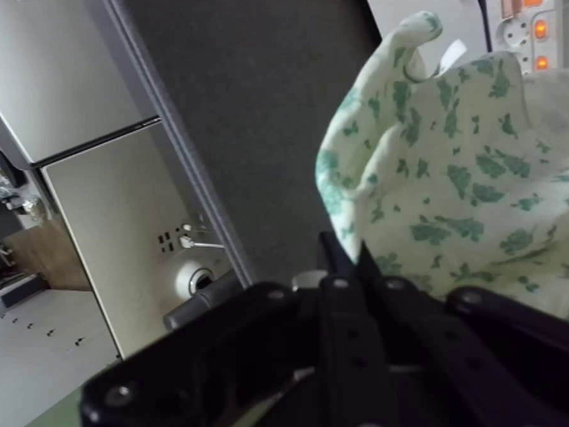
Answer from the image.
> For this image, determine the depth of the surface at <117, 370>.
Around 90 mm
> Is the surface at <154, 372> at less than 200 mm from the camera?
Yes
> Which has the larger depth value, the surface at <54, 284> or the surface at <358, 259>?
The surface at <54, 284>
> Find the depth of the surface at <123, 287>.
Around 817 mm
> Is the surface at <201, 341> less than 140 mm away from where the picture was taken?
Yes
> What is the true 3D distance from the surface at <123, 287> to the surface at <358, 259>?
Around 748 mm
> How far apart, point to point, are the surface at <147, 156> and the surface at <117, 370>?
Around 795 mm
